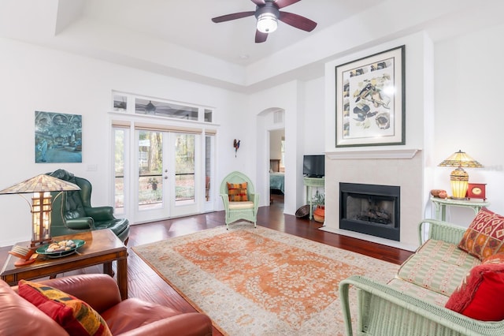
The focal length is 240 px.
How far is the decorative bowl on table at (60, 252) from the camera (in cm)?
190.3
